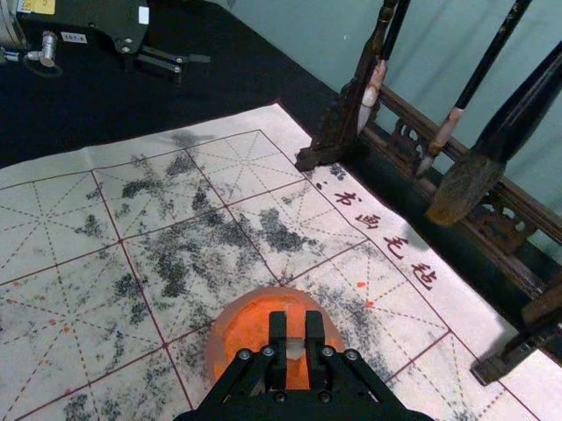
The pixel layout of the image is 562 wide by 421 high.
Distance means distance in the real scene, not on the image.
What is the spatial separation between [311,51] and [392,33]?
0.288m

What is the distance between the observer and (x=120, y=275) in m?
0.270

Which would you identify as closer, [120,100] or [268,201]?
[268,201]

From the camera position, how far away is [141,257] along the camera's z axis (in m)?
0.281

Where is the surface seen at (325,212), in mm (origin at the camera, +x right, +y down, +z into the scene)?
(46, 2, 345)

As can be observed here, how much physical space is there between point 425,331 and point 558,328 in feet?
0.277

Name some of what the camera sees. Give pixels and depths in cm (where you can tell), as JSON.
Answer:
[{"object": "block", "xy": [295, 342]}, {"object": "orange ink", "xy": [251, 324], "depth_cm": 24.1}]

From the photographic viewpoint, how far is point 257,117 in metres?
0.445

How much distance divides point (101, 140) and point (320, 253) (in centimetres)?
26.6

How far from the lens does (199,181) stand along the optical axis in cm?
35.2

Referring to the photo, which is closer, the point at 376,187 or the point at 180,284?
the point at 180,284

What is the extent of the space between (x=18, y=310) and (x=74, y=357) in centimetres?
5.7

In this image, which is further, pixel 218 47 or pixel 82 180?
pixel 218 47

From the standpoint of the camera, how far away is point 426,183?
302 millimetres

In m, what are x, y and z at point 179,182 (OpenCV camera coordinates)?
(-0.100, -0.028, 0.348)

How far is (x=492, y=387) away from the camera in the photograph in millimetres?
246

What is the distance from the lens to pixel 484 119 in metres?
0.355

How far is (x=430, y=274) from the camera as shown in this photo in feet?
1.007
